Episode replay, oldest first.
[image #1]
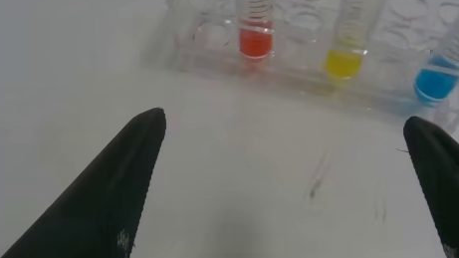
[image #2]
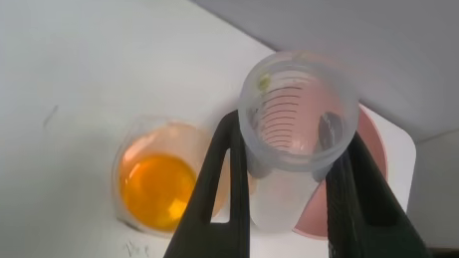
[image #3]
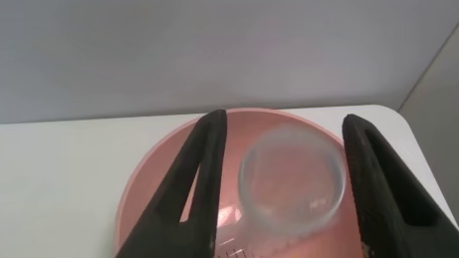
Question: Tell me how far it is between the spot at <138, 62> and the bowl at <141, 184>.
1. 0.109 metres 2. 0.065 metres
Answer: 1

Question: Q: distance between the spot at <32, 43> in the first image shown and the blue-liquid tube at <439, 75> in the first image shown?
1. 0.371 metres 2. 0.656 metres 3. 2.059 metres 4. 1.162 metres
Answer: 1

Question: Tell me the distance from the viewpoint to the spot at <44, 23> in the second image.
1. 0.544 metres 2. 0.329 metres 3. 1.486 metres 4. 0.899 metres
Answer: 2

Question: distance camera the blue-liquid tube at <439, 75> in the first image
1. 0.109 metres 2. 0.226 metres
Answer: 2

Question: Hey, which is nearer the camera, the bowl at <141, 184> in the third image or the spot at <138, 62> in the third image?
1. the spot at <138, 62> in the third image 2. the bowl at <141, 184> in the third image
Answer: 2

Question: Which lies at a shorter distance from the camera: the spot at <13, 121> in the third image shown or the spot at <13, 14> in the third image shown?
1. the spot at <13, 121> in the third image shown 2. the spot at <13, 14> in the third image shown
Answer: 2

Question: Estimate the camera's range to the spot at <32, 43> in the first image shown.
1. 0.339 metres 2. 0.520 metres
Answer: 1

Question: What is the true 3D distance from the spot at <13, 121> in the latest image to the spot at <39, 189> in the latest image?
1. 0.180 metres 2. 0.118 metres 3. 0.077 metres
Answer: 3

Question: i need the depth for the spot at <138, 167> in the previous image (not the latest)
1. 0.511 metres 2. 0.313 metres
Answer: 2

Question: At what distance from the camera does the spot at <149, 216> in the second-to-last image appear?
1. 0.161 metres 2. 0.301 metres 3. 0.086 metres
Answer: 2

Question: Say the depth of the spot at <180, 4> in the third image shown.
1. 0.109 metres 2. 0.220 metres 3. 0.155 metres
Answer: 2

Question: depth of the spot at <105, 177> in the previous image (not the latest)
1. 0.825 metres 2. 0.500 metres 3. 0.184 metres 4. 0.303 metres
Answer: 4

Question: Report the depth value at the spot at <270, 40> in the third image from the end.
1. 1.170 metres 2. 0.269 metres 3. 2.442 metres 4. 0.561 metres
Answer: 2

